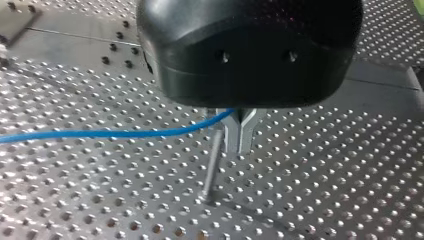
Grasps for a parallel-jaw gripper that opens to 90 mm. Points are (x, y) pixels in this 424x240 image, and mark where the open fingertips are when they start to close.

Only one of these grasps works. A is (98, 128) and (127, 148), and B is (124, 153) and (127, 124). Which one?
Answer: B

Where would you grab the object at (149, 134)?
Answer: [[115, 150], [126, 128]]

